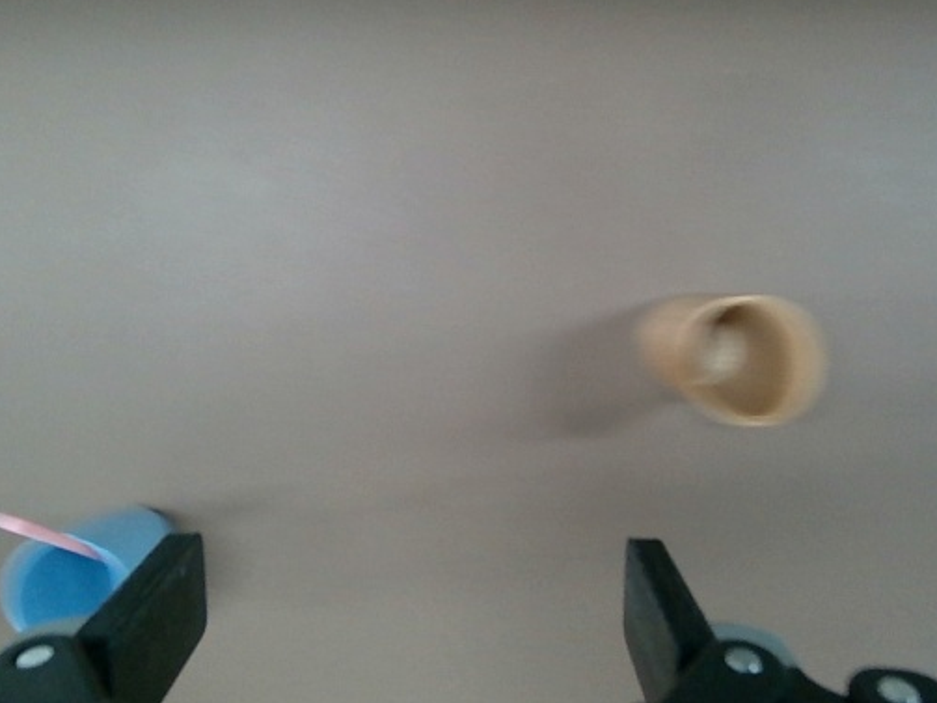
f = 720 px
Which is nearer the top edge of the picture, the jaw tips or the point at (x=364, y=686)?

The jaw tips.

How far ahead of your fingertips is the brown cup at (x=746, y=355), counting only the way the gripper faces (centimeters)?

36.0 cm.

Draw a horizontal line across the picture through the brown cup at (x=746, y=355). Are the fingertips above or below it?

Below.

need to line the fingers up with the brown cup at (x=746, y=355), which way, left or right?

Right.

